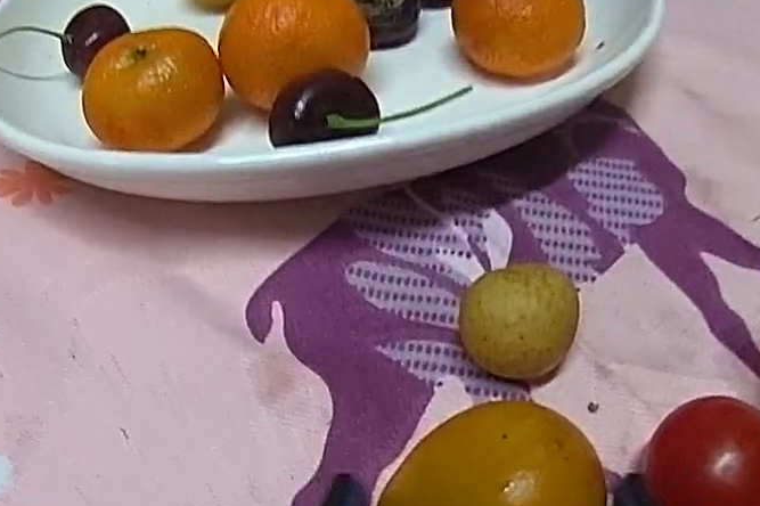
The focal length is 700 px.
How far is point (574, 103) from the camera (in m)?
0.173
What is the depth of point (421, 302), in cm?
17.2
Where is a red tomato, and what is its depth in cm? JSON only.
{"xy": [713, 464], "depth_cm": 12.2}
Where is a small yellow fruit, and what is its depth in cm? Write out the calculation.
Position in the image: (517, 315)
Edges: (458, 322), (578, 322)
Span in the image = 578 - 458 = 120 px
Physical span ≈ 2.6 cm
Distance = focal length × physical span / span in the image = 700 × 2.6 / 120 = 15.2 cm
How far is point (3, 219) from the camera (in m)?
0.176
